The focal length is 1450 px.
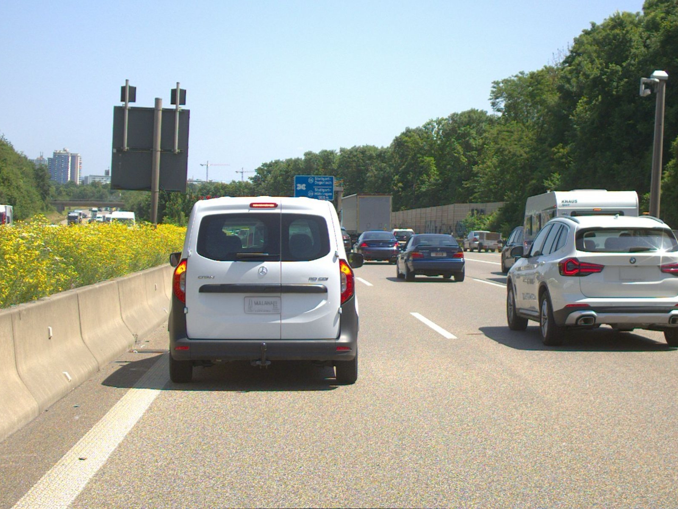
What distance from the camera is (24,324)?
37.4ft

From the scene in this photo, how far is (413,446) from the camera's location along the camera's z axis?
397 inches

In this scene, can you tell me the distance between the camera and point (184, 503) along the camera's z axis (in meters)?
8.06

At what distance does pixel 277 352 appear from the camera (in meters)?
12.9

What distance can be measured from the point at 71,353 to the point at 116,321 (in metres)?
3.30

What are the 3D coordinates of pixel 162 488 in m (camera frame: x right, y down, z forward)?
(-1.03, 1.35, 8.47)

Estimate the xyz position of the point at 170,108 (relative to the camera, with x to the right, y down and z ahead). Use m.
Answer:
(-3.99, -3.45, 34.48)

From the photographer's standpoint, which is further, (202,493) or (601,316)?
(601,316)

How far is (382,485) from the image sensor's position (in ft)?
28.4

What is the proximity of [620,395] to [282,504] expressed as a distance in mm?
6015

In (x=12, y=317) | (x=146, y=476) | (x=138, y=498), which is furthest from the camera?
(x=12, y=317)

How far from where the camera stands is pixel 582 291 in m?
17.6

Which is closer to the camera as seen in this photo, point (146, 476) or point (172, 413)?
point (146, 476)

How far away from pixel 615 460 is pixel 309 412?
124 inches

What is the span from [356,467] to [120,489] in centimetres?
164

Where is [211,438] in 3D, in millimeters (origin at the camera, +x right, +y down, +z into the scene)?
(-909, 1304, 10380)

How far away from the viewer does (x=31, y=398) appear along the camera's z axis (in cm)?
1094

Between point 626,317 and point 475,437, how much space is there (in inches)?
289

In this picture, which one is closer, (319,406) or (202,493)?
(202,493)

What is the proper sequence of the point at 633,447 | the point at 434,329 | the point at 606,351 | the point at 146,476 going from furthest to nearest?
the point at 434,329, the point at 606,351, the point at 633,447, the point at 146,476

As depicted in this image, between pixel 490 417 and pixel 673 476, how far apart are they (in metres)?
2.87

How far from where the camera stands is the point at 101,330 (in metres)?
15.5

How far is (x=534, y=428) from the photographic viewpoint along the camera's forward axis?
1114 cm
